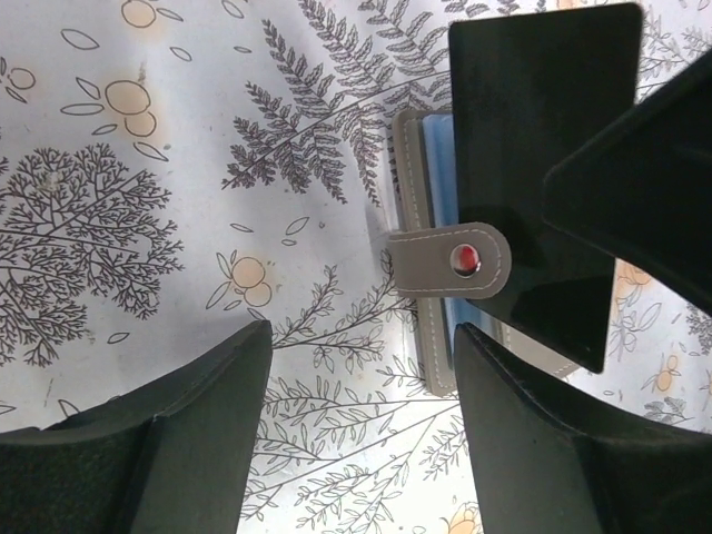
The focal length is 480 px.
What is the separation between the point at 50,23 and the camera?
127 millimetres

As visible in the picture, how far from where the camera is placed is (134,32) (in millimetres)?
136

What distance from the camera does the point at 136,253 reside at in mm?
137

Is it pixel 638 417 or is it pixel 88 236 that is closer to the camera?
pixel 638 417

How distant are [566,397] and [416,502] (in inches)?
4.47

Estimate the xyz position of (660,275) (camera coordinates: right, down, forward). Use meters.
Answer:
(0.057, 0.002, 0.087)

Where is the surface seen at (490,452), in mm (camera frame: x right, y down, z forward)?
(31, 42, 107)

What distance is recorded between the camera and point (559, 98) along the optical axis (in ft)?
0.41

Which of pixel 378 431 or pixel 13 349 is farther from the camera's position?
pixel 378 431

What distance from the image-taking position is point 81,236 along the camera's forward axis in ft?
0.43

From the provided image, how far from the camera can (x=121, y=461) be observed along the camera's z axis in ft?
0.20

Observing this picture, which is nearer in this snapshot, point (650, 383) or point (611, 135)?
point (611, 135)

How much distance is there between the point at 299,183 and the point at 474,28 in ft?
0.23

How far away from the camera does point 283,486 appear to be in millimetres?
157

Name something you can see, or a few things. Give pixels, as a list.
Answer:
- dark glossy credit card (542, 167)

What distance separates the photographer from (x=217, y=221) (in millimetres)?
146

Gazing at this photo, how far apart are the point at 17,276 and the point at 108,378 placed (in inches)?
1.40

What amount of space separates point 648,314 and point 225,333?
0.20 metres
